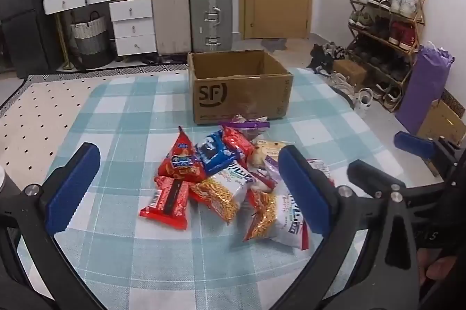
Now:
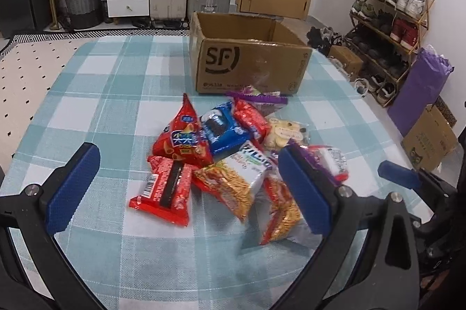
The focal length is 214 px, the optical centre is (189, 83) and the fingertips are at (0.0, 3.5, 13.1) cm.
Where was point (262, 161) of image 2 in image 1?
[244, 175]
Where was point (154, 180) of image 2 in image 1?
[158, 194]
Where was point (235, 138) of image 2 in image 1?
[224, 159]
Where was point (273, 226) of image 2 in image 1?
[253, 227]
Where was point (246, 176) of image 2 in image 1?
[230, 188]
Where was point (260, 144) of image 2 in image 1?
[245, 162]
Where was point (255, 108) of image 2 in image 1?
[241, 133]
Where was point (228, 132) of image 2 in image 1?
[219, 154]
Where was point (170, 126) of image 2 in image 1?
[171, 153]
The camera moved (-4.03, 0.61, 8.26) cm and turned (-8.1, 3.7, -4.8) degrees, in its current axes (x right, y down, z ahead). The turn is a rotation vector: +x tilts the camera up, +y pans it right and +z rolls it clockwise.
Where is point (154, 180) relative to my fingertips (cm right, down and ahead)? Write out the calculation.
Match in image 1: (158, 194)
Lens distortion: too large to triangulate
Depth ≈ 25.4 cm
Right of the camera ≈ -4.6 cm
Down from the camera ≈ 12.6 cm
Offset = (right, down, depth) - fingertips = (-4.6, 12.6, 25.4) - (0.0, 3.5, 13.1) = (-4.6, 9.1, 12.3) cm
Between the fingers? no
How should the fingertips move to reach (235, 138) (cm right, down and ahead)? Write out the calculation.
Match in image 1: (224, 159)
Lens distortion: small
Corrected for the turn = (224, 159) rotated by (8.1, -3.7, 4.8) degrees = (204, 128)
Disparity in x = 204 - 235 = -31 px
Pixels from centre = 204 - 189 = 15 px
Depth = (focal length * move right - pixels from centre * move ahead) / disparity = (214 * (-4.03) - 15 * 8.26) / (-31) = (-862.42 - 123.9) / (-31) = -986.32 / (-31) = 31.8 cm
Right of the camera ≈ 7.0 cm
Down from the camera ≈ 8.5 cm
Offset = (right, down, depth) - fingertips = (7.0, 8.5, 31.8) - (0.0, 3.5, 13.1) = (7.0, 5.0, 18.7) cm
Between the fingers? no
